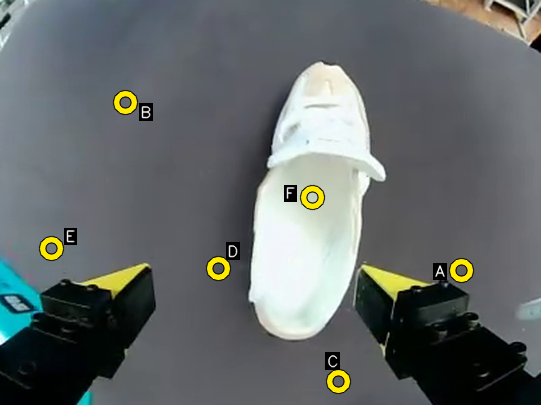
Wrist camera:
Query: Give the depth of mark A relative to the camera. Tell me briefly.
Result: Mark A lies at roughly 29.5 cm from the camera.
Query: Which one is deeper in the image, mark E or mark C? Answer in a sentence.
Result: Of mark C and mark E, the one with the larger depth is mark E.
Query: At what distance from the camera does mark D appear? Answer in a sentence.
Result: The distance from the camera to mark D is 32.0 cm.
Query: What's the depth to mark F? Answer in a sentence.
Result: Mark F has a depth from the camera of 22.6 cm.
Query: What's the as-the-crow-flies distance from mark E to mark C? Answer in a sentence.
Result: Mark C lies at a distance from mark E of about 44.1 cm.
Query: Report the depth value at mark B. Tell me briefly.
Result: From the lens, mark B is about 36.2 cm away.
